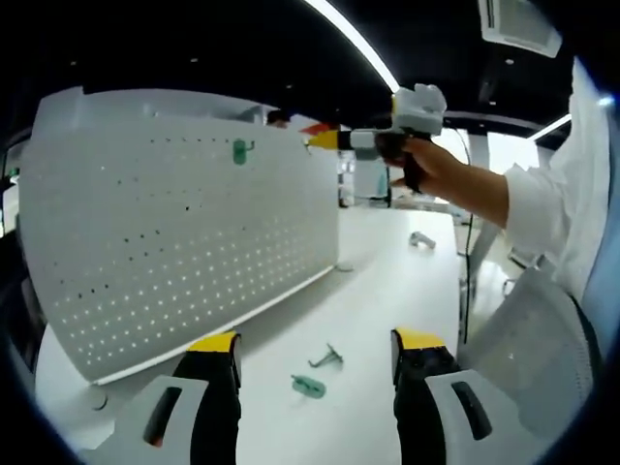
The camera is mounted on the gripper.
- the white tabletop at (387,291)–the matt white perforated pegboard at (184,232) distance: 44.3 cm
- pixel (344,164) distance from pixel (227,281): 416.9 cm
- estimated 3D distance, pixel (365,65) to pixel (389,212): 252.7 cm
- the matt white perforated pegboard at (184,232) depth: 26.5 cm
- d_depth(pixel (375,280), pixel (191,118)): 28.8 cm
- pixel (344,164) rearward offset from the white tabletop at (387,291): 363.3 cm
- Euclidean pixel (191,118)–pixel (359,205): 201.6 cm
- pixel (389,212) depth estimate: 166.3 cm
